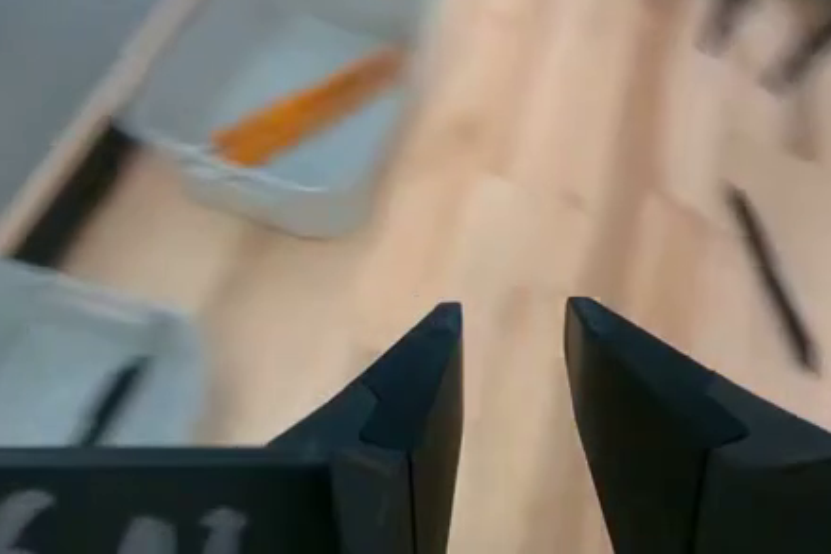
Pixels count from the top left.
in-plane offset from the tool axis to the white bin @ (288, 21): left 145 millimeters, up 38 millimeters
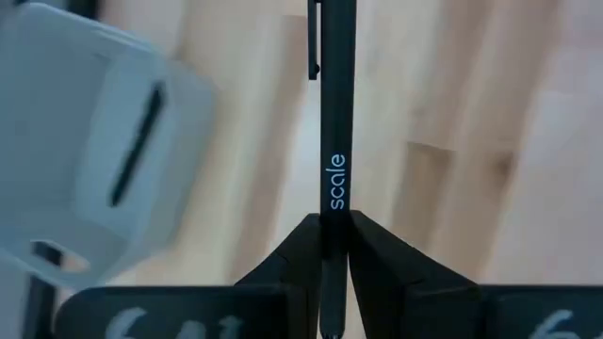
in-plane offset from the tool axis to the pale grey-white bin @ (82, 73): left 233 millimeters, up 46 millimeters
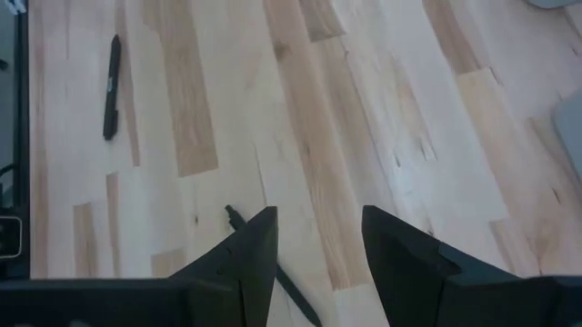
in-plane offset from the tool axis to the black pen @ (289, 286): left 14 millimeters, down 147 millimeters
